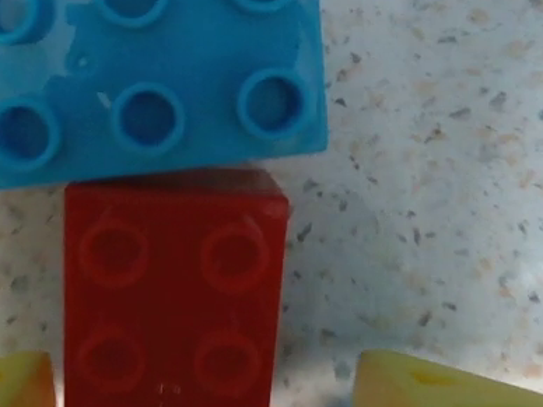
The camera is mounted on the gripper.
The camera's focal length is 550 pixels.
Shifting my gaze from the blue lego at (81,51) to the red lego at (172,323) in this shot, do my eyes move right or left?
1: left
2: right
=> 2
In image pixels, stepping by dx = x of the red lego at (172,323) minus x of the blue lego at (81,51) moves you which way, left or right?
1: right
2: left
=> 1
